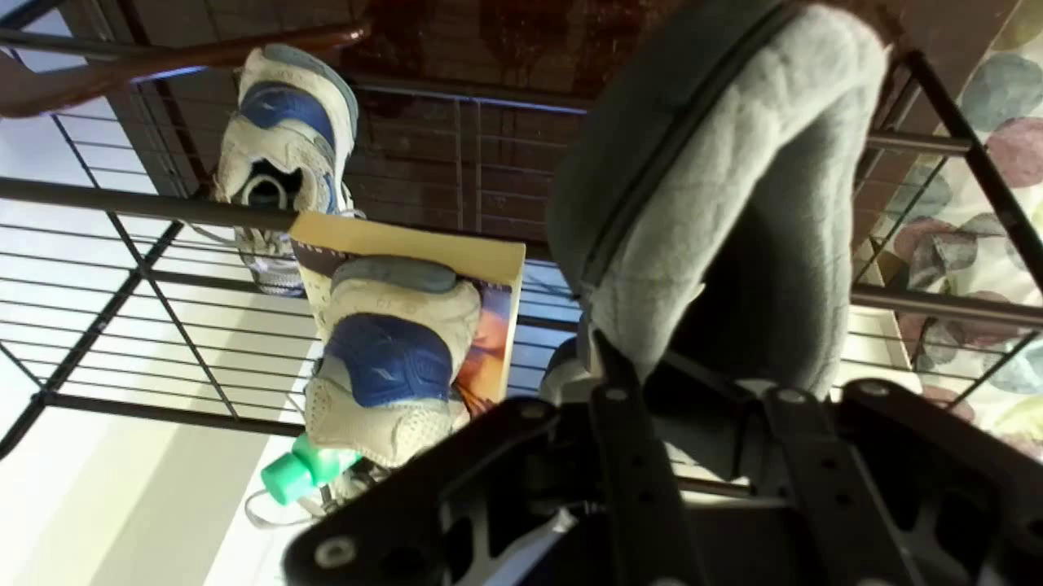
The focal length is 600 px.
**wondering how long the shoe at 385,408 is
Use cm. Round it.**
11 cm.

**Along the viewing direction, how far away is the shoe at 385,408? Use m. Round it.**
0.29 m.

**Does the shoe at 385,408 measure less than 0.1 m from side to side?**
Yes.

